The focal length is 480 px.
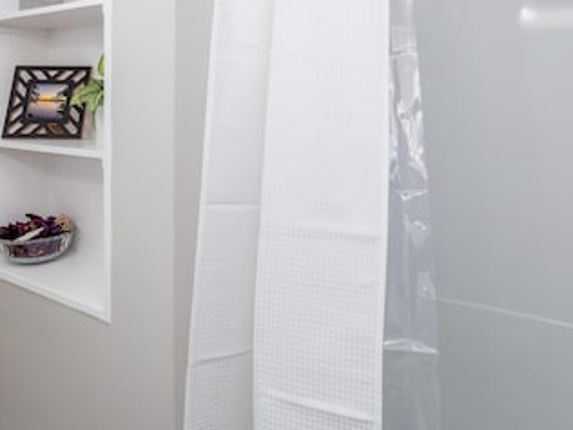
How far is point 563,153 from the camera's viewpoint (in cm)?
137

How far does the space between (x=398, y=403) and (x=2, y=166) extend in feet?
3.89

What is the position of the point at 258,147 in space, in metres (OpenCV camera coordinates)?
(-0.06, -0.15, 1.00)

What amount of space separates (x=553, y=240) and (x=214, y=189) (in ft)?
3.43

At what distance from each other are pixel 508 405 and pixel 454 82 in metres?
1.02

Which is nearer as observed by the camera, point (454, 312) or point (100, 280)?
point (100, 280)

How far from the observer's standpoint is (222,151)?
96 centimetres

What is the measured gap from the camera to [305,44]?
0.86m

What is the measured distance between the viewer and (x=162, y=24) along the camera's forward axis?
35.7 inches

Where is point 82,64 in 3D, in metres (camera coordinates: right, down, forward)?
(-0.58, -0.44, 1.34)

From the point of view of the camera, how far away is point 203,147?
38.2 inches

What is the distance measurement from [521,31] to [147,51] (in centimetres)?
109

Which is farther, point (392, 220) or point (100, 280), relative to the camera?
point (100, 280)

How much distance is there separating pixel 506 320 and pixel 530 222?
32cm

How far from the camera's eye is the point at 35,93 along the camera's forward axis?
1301mm

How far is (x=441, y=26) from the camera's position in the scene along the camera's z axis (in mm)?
1484

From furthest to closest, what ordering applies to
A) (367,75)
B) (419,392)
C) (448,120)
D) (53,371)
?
(448,120)
(53,371)
(419,392)
(367,75)

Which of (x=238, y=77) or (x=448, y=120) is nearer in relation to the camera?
(x=238, y=77)

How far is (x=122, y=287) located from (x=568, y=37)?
134 centimetres

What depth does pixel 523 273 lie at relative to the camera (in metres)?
1.50

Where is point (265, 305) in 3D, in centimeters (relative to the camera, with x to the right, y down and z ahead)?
(-4, 16, 95)

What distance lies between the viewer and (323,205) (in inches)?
34.9

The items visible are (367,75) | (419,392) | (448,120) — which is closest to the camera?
(367,75)
